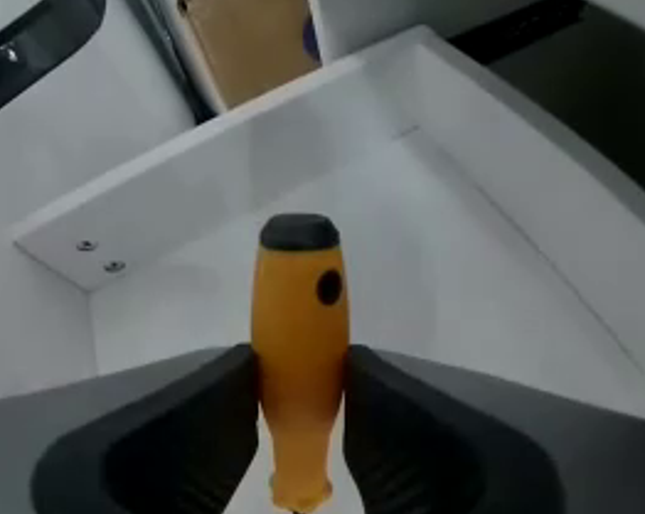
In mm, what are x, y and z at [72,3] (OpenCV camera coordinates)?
(-383, -366, 408)

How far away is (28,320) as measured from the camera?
0.19m

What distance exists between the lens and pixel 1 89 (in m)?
0.40

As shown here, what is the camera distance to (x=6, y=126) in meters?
0.44

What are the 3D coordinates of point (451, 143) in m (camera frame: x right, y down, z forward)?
(0.091, -0.076, 0.243)

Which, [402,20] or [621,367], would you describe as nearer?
[621,367]

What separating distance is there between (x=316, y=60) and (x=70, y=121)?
45.8 cm

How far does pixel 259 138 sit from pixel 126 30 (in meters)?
0.54

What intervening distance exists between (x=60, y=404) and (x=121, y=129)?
0.68m

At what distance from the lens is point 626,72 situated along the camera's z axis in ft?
1.06

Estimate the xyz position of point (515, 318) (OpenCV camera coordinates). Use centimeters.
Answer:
(11.3, 3.9, 21.1)

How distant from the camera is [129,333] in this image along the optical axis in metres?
0.24

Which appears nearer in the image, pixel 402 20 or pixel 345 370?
pixel 345 370

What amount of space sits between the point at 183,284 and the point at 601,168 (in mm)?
257

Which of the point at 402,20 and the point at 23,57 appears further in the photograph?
the point at 23,57

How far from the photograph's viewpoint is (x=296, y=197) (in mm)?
268

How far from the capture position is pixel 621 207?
0.14 metres

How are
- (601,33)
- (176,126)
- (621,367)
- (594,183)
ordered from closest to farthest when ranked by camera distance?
(594,183)
(621,367)
(601,33)
(176,126)

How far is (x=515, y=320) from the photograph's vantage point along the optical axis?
0.21 m

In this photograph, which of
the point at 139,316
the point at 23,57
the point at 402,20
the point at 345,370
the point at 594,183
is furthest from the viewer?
the point at 23,57

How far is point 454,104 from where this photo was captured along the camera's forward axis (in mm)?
213

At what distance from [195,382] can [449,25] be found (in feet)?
0.91

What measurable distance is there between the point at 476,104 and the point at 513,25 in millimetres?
147
